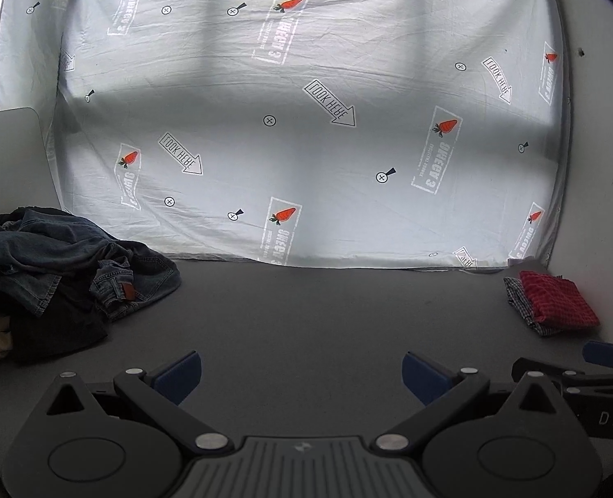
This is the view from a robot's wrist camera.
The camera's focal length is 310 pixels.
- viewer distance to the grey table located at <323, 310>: 690 mm
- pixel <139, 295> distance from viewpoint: 660 mm
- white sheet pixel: <302, 146>
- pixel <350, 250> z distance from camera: 858 mm
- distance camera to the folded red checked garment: 606 mm
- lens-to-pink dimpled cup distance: Can't see any pink dimpled cup
